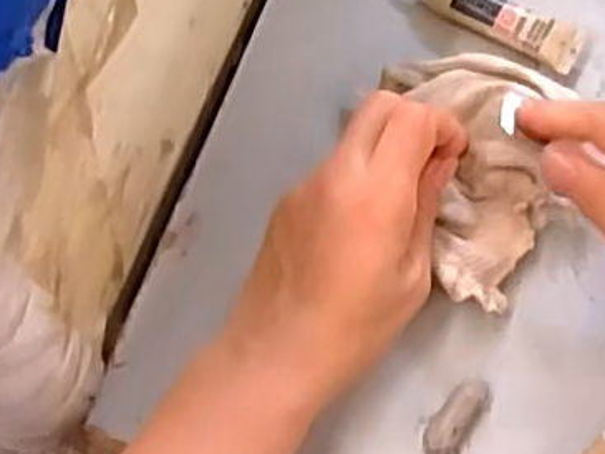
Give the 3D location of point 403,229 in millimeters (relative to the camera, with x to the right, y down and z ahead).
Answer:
(38, 1, 368)

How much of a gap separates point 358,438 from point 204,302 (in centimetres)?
8.5

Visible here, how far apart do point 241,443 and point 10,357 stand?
3.37 inches

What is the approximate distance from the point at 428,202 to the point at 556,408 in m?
0.098

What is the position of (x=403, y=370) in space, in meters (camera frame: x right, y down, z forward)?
(0.041, 0.058, 0.401)

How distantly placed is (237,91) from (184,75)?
4.4cm

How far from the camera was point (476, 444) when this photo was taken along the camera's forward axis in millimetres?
389

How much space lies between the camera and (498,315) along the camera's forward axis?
1.336 feet

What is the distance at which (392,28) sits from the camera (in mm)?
477

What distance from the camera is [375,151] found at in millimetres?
371

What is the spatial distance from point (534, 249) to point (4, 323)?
232 millimetres

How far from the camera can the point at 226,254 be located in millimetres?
422

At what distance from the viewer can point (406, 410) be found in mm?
394

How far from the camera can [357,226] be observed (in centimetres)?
36.3

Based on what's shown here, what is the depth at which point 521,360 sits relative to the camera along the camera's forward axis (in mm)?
403

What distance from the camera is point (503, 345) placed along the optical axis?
16.00 inches

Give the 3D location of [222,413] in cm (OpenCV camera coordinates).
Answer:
(-2.7, 6.4, 34.5)
